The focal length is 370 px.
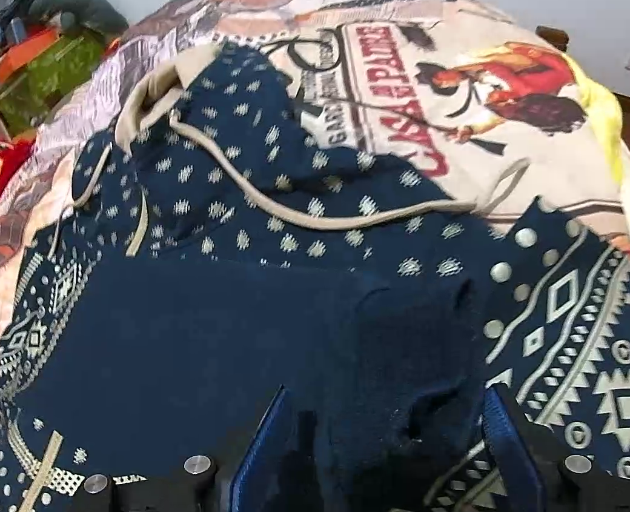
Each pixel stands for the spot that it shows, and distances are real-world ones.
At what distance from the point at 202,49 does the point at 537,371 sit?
1.272 ft

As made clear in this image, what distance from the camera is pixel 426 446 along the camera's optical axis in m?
0.111

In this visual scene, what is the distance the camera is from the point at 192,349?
18.9cm

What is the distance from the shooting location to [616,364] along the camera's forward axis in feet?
0.372

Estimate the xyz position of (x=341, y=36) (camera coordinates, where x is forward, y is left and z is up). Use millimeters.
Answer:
(347, -18, 235)

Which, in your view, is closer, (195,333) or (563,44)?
(195,333)

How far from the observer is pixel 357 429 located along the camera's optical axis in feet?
0.392

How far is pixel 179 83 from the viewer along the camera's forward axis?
0.331 meters

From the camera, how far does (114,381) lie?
0.195 meters

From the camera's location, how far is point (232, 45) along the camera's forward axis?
343 millimetres

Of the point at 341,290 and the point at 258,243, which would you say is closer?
the point at 341,290

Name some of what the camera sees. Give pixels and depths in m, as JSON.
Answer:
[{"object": "beige-lined hood", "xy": [165, 83], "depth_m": 0.331}, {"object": "beige drawstring", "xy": [321, 220], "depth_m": 0.214}, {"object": "navy hoodie", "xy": [212, 344], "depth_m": 0.187}]

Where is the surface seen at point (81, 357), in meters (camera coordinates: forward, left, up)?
(0.221, 0.170, -0.065)

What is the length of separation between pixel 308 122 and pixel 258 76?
63 mm

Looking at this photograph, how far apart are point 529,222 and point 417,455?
0.103 meters

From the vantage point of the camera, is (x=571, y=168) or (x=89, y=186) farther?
(x=89, y=186)

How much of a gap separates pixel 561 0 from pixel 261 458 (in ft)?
5.053

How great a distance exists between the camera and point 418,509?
0.106 m
